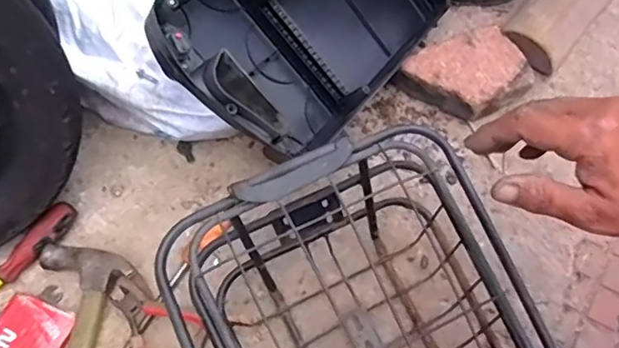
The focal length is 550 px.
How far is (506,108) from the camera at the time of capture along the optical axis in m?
0.739

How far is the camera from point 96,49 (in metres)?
0.678

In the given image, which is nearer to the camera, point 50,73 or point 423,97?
point 50,73

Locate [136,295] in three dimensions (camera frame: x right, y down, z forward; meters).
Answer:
(-0.192, 0.141, 0.643)

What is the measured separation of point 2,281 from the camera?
0.655 metres

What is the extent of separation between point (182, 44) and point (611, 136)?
16.36 inches

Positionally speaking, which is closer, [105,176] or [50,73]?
[50,73]

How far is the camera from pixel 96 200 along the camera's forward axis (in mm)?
711

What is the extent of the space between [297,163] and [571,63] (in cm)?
50.3

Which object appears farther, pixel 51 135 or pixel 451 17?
pixel 451 17

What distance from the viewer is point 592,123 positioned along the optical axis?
0.325 m

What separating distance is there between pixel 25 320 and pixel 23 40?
0.975 feet

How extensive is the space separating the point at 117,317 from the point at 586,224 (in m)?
0.527

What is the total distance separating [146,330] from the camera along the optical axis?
2.034 feet

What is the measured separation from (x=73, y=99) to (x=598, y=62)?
69.0 centimetres

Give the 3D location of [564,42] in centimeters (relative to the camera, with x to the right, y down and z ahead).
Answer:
(36.3, -18.6, 75.1)

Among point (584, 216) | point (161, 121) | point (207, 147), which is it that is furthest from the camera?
point (207, 147)

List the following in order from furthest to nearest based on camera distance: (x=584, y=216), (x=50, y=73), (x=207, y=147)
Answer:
(x=207, y=147) > (x=50, y=73) > (x=584, y=216)

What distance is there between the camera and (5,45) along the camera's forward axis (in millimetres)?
526

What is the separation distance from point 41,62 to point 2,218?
18.3 cm

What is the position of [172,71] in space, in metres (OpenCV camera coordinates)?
(-0.130, -0.099, 0.574)

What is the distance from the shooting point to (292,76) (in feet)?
2.313

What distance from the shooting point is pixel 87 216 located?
70.4 centimetres
